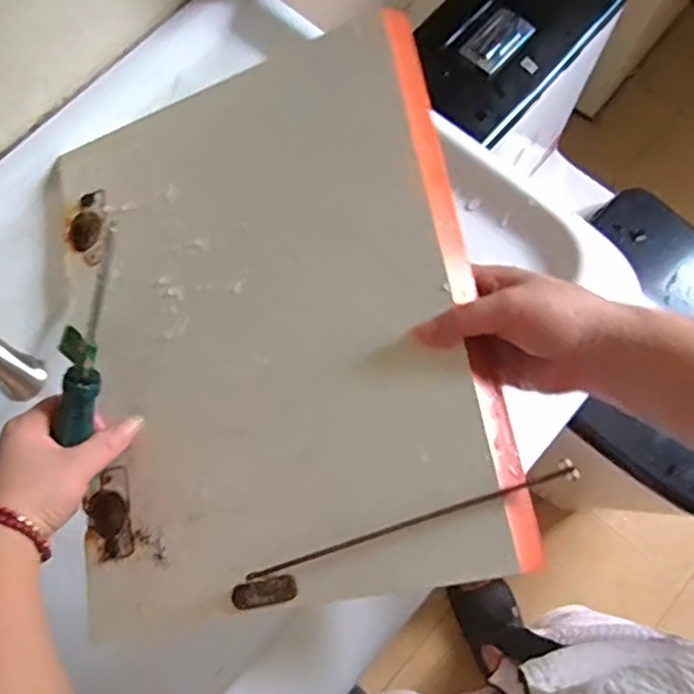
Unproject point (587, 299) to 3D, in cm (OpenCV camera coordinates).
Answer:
(13.0, -2.5, 37.7)

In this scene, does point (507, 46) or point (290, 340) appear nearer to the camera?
point (290, 340)

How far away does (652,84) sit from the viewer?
160.3 cm

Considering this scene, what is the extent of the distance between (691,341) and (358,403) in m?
0.183

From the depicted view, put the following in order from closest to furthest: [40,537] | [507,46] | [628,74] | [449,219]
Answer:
[40,537] → [449,219] → [507,46] → [628,74]

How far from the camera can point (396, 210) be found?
17.15 inches

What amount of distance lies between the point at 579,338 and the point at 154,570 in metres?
0.297

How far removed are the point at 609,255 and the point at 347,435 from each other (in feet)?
0.925

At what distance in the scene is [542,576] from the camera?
3.991 ft

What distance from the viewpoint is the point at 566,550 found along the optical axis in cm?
124.1

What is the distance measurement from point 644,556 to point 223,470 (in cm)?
109.4

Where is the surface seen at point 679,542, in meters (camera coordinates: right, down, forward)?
(0.628, 0.376, 1.294)

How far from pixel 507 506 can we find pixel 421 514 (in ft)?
0.155

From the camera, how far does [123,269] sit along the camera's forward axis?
19.01 inches

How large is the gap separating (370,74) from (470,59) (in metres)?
0.324

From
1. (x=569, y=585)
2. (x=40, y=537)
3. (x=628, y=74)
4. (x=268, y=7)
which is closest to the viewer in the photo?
(x=40, y=537)

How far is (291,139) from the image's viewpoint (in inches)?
19.15

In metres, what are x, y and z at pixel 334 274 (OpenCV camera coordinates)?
(-0.010, -0.047, 0.439)

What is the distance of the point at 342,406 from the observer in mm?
412

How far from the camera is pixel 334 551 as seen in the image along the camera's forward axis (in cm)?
38.6

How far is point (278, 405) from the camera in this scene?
1.401 feet

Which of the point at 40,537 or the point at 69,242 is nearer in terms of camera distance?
the point at 40,537

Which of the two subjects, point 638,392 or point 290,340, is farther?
point 290,340
